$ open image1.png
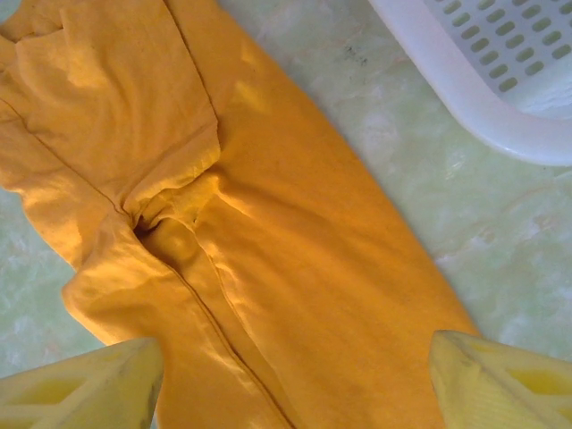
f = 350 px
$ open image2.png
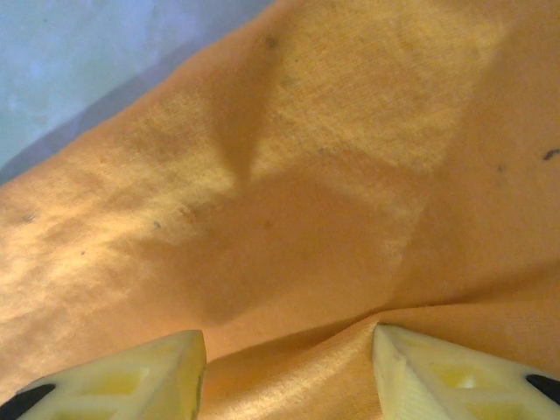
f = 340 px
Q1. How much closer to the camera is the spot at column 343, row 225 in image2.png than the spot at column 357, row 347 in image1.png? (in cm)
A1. 12.4 cm

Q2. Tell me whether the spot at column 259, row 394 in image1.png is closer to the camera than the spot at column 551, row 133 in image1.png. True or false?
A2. false

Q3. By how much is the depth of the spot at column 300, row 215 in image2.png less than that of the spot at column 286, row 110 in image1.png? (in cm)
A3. 13.6 cm

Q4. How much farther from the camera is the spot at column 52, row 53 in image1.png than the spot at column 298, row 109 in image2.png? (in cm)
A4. 17.9 cm

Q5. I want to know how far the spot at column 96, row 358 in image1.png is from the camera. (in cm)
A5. 7.8 cm

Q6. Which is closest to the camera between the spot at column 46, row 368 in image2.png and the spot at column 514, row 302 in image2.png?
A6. the spot at column 514, row 302 in image2.png

